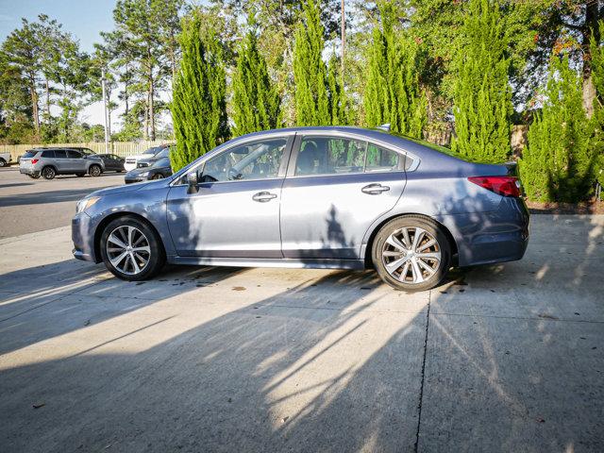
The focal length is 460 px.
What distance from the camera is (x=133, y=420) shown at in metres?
2.52

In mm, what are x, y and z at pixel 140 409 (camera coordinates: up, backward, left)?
(-1052, -2629, 933)

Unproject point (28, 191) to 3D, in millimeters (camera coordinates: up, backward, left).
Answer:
(1440, -18562, 11116)

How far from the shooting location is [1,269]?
623 centimetres

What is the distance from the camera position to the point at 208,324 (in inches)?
154

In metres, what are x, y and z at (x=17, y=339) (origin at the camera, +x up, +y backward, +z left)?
(-0.93, -3.78, 2.35)

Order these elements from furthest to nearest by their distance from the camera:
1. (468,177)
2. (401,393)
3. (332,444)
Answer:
(468,177)
(401,393)
(332,444)

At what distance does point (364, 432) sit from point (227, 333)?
1.65 meters

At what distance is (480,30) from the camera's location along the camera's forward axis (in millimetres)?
9805

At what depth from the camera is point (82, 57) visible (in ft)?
198

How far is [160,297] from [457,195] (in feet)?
10.3

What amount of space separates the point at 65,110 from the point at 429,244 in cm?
6225

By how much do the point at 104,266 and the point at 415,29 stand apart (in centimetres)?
1915

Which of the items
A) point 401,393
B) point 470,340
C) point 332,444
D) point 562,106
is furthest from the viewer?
point 562,106

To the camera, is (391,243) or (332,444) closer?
(332,444)

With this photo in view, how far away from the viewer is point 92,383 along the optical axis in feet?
9.71

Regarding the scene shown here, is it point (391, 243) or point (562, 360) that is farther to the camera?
point (391, 243)

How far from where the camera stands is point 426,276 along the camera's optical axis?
180 inches

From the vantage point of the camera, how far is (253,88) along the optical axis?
36.8 feet

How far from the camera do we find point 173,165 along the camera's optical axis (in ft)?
38.7

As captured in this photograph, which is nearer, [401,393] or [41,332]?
[401,393]

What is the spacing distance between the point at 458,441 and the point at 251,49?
34.5ft

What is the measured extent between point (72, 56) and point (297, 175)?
217 feet
